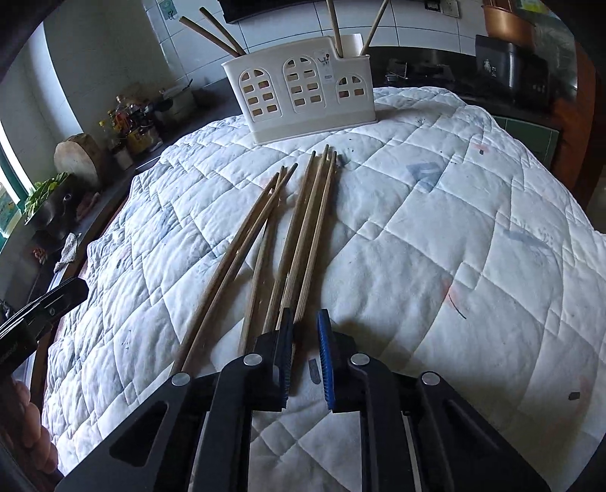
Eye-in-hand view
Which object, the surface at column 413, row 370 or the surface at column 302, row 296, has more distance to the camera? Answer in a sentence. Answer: It would be the surface at column 302, row 296.
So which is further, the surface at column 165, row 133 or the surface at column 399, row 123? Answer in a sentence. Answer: The surface at column 165, row 133 is further away.
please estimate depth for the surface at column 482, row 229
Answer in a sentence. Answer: The depth is 6 inches.
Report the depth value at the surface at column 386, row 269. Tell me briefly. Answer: Close to 6 inches.
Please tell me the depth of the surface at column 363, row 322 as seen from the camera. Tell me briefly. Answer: Looks like 5 inches.
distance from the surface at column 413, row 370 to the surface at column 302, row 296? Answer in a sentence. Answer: The distance is about 3 inches.
